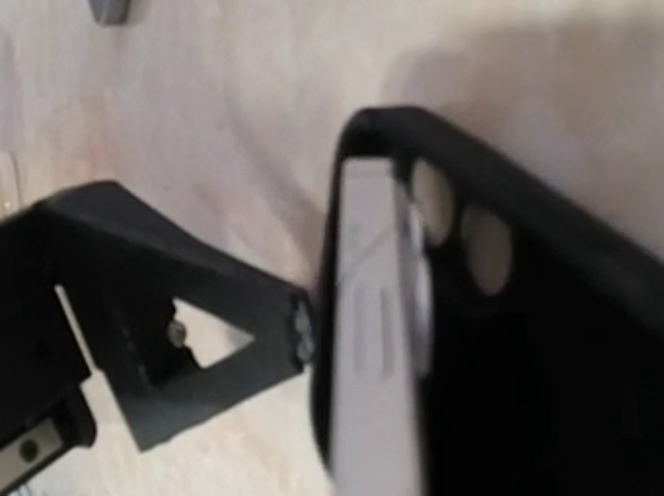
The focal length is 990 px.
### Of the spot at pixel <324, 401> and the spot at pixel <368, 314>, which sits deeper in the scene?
spot at pixel <324, 401>

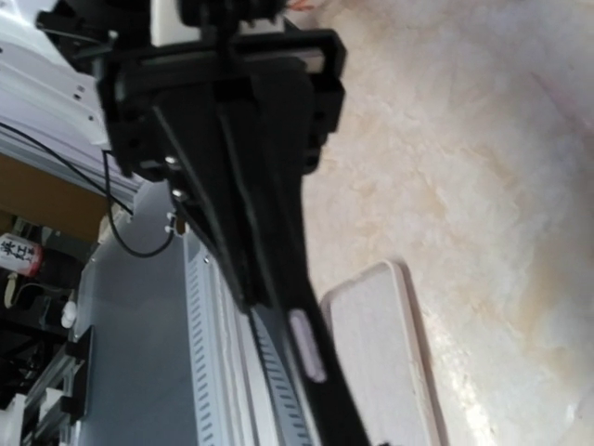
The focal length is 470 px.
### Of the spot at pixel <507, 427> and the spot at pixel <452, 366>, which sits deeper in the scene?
spot at pixel <452, 366>

